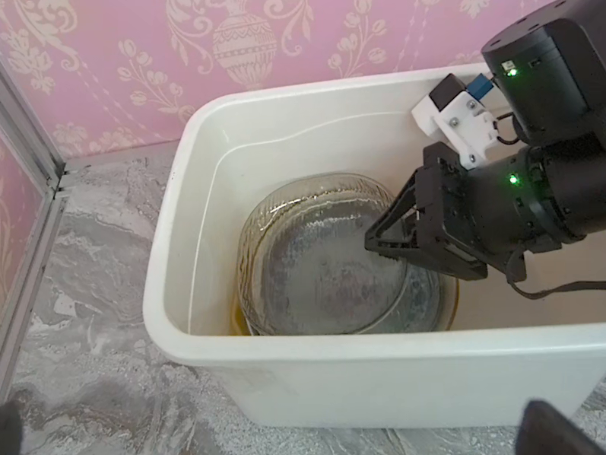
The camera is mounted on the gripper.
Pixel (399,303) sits forty-five centimetres from the camera.
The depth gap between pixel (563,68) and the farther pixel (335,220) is twenty-five centimetres.
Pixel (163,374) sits fifty-one centimetres from the camera.
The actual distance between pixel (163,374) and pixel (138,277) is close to twelve centimetres.
